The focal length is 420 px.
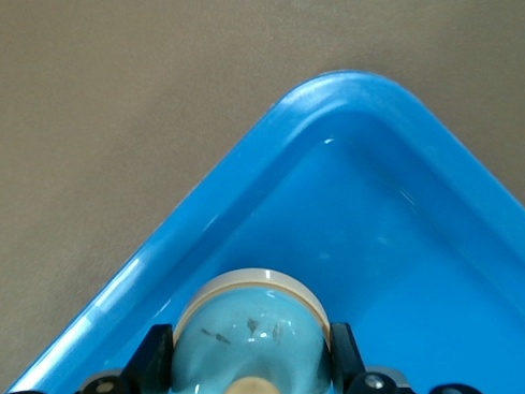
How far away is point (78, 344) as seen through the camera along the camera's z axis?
0.519 feet

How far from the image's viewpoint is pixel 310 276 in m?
0.19

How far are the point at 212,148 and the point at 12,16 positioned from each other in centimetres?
10.2

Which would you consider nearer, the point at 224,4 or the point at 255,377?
the point at 255,377

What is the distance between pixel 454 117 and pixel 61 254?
0.19 meters

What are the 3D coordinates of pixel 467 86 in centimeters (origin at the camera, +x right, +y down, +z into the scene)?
(9.1, -4.9, 17.9)

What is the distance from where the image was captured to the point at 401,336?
0.19m

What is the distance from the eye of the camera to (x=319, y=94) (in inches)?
5.81

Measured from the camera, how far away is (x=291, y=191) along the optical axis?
18.2cm

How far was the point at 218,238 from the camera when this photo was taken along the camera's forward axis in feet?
0.58

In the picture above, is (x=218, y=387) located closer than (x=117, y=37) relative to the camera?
Yes

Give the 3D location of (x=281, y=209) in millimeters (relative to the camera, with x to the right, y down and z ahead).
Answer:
(9, 6, 183)

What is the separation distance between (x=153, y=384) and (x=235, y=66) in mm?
127

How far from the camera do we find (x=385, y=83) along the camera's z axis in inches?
5.83

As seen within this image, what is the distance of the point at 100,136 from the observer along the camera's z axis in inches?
7.23

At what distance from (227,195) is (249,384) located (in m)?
0.06

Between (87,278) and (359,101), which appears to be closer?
(359,101)
